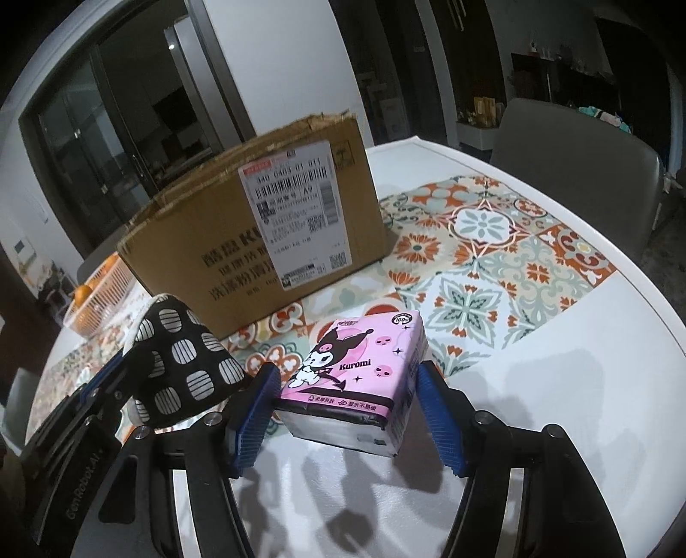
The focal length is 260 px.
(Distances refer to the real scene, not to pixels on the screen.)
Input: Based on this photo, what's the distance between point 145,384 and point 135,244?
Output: The distance is about 4.7 inches.
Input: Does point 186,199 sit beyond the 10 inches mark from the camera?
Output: No.
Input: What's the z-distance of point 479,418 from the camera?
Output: Approximately 2.8 inches.
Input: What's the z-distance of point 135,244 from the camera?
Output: It's about 6.4 inches away.
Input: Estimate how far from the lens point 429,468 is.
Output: 5.3 inches.
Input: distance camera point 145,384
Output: 4.4 inches.
